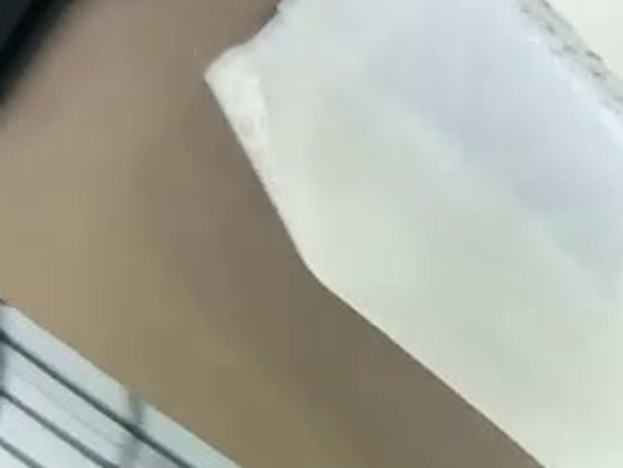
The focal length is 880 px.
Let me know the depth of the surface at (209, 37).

~223 mm.

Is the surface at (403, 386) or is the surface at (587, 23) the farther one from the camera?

The surface at (403, 386).

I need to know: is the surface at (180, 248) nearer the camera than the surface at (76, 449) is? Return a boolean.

True

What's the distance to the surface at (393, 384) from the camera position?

~263 mm.

